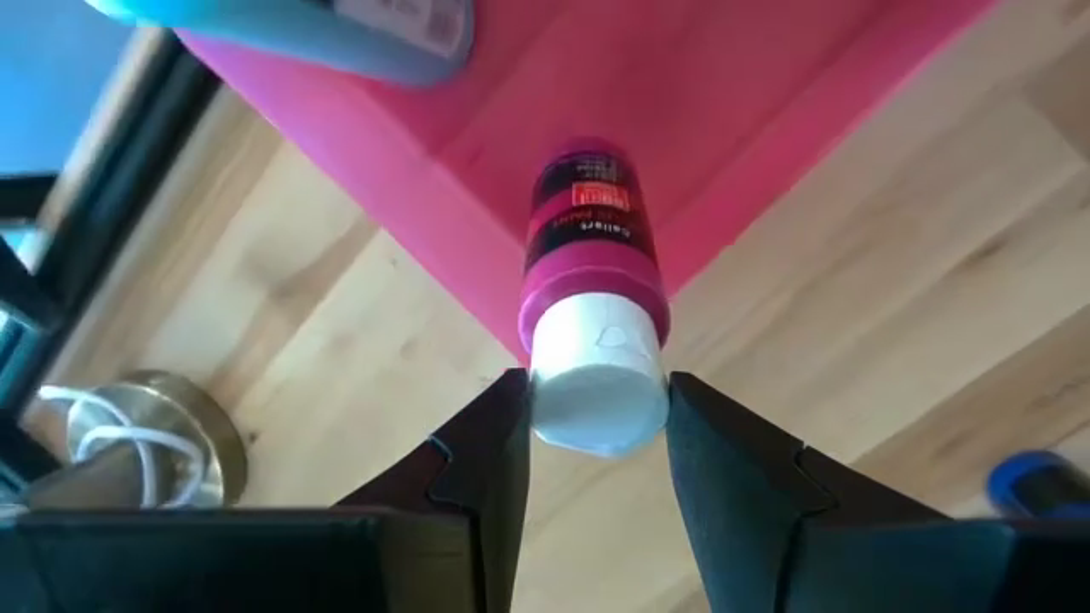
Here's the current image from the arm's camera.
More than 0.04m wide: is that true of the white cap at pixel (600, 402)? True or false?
False

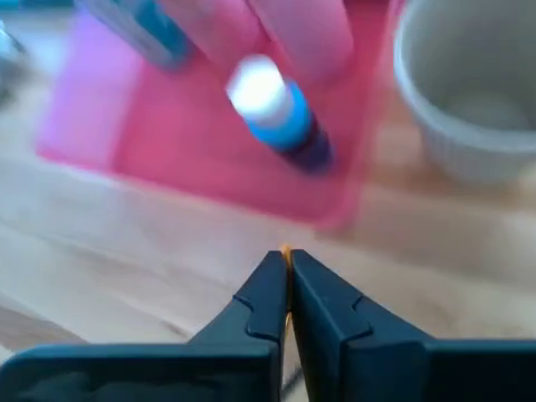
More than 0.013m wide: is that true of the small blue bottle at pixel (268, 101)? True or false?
True

